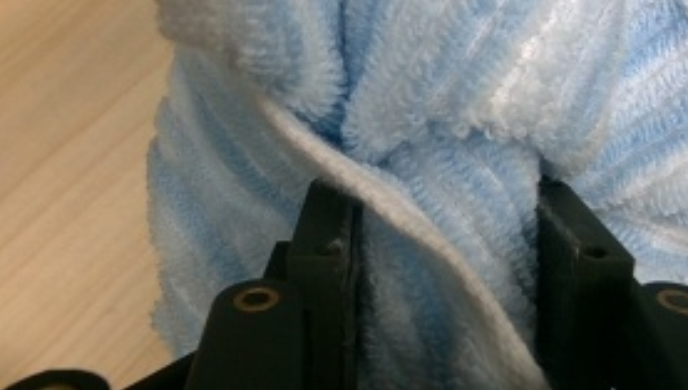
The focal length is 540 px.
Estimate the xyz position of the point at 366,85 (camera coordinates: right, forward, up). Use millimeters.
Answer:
(4, 87, 18)

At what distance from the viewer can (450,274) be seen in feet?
0.25

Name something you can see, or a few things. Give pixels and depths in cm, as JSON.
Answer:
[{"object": "towel", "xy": [445, 105], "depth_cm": 8.2}]

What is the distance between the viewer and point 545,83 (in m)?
0.08

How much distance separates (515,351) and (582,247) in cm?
1.7

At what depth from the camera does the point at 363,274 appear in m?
0.09

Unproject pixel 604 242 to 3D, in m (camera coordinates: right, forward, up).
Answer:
(0.038, 0.075, -0.007)

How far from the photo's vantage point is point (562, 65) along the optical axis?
0.08m

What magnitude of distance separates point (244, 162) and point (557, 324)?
6.8 centimetres

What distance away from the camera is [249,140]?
0.359 ft

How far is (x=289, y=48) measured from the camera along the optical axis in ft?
0.28

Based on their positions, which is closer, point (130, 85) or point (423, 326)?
point (423, 326)

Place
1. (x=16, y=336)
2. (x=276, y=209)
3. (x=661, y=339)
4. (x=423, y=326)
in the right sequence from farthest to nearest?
(x=16, y=336)
(x=276, y=209)
(x=423, y=326)
(x=661, y=339)

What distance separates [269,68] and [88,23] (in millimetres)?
176

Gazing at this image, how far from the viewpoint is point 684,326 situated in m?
0.06

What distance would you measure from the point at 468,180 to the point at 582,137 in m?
0.02

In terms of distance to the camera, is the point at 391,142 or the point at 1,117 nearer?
the point at 391,142

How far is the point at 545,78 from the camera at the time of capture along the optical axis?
8.1 centimetres
